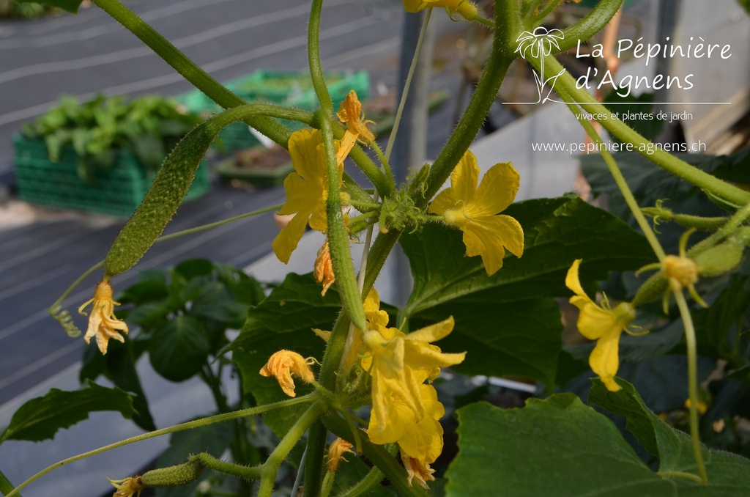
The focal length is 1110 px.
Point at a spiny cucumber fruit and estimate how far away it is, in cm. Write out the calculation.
Position in the image: (167, 193)
Opposite edges: (105, 277), (248, 104)
Size in the image = √((248 - 105)² + (277 - 104)²) = 224 px
True size ≈ 8.3 cm
Distance from the camera = focal length × true size / size in the image = 1110 × 8.3 / 224 = 41.1 cm
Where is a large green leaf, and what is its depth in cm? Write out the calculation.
Position in the image: (518, 287)
Opposite edges: (412, 328), (633, 231)
Size in the image = √((633 - 412)² + (328 - 231)²) = 241 px
True size ≈ 12.1 cm
Distance from the camera = focal length × true size / size in the image = 1110 × 12.1 / 241 = 55.7 cm
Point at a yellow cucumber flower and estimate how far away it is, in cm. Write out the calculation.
Position in the image: (305, 190)
Opposite edges: (286, 262), (315, 130)
Size in the image = √((315 - 286)² + (262 - 130)²) = 135 px
True size ≈ 5.2 cm
Distance from the camera = focal length × true size / size in the image = 1110 × 5.2 / 135 = 42.8 cm
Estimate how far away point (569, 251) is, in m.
0.541
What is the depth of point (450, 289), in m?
0.558
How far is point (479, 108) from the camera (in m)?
0.423
